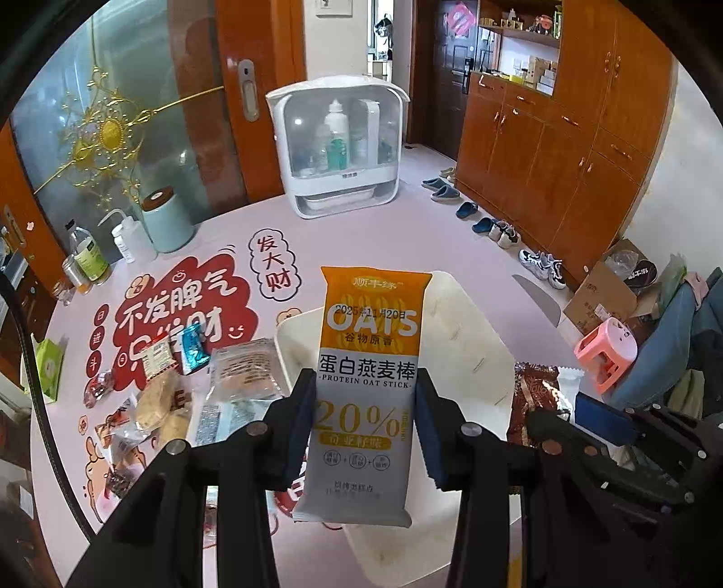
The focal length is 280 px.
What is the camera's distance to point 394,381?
0.11 meters

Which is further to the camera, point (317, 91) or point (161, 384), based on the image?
point (317, 91)

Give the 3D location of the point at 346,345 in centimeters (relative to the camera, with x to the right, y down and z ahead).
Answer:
(-0.5, 1.6, 11.3)

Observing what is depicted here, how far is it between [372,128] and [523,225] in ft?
5.40

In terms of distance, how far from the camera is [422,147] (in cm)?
281.2

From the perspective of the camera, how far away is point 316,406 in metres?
0.11

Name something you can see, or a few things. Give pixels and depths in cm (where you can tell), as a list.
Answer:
- orange-and-white foil oat bar packet (368, 344): 11.2 cm
- pale pink printed tablecloth (212, 565)

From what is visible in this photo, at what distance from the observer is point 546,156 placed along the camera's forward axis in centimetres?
123.6

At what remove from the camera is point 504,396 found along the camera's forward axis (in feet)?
1.02

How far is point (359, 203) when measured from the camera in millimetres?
610

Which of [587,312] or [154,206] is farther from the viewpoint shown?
[587,312]

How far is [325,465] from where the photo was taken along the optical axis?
99 millimetres

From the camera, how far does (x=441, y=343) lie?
399 mm

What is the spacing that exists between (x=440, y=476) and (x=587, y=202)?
1772mm

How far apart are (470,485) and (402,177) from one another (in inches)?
99.31

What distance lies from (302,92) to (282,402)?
53.2 cm

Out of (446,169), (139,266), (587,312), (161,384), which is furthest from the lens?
(446,169)

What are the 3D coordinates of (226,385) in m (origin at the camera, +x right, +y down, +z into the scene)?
(-0.165, 0.097, 0.306)
